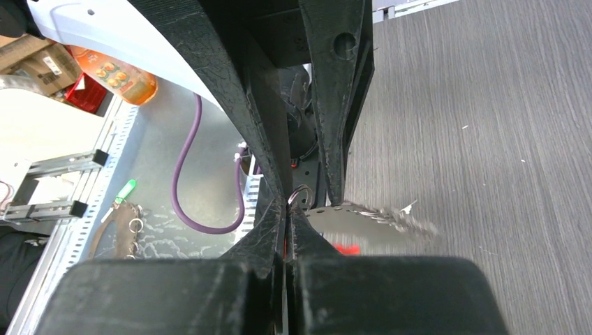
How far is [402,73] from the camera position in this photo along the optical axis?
0.426 meters

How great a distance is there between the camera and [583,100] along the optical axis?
0.315 meters

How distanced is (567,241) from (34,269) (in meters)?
0.850

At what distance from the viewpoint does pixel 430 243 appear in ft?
1.045

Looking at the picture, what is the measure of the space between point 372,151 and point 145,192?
1.332 feet

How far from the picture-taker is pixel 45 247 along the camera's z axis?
606mm

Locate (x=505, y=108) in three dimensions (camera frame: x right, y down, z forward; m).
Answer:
(0.246, -0.072, 0.345)

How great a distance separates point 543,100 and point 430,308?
0.411 m

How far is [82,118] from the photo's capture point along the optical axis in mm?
1521

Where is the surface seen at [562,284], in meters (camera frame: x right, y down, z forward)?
(0.236, 0.099, 0.261)

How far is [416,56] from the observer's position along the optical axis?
428 mm

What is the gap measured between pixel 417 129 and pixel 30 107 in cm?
169.0

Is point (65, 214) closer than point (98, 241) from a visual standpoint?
No

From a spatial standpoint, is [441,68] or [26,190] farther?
[26,190]

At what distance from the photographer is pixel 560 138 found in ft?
1.013

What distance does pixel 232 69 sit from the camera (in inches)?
4.38

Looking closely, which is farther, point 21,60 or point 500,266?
point 21,60
